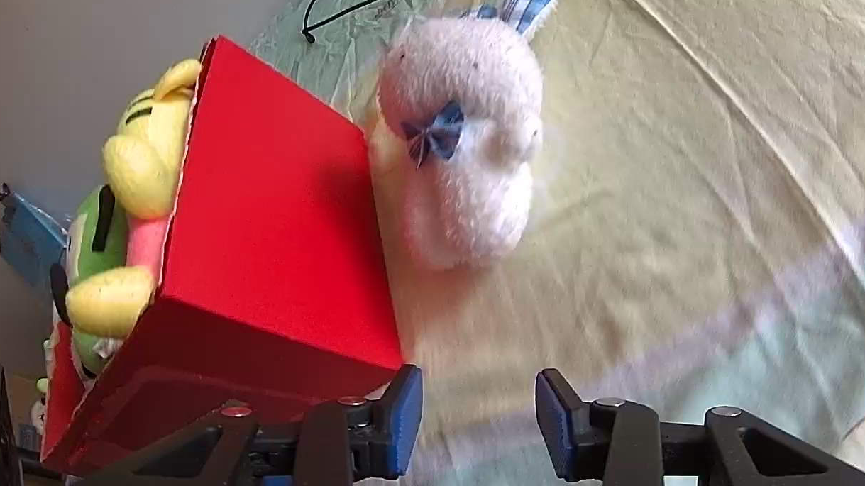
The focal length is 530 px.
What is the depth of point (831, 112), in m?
0.165
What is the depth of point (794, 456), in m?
0.069
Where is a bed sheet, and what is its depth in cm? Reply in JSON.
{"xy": [791, 48], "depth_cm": 18.4}
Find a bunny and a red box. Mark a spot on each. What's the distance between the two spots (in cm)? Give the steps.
Bunny: at (460, 84), depth ≈ 21.7 cm
Red box: at (271, 308), depth ≈ 20.6 cm
Offset across the image ≈ 12.2 cm
Depth offset = 21.7 − 20.6 = 1.1 cm
Total distance = √(offset across the image² + depth offset²) = √(12.2² + 1.1²) = 12.2 cm
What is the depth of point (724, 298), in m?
0.172
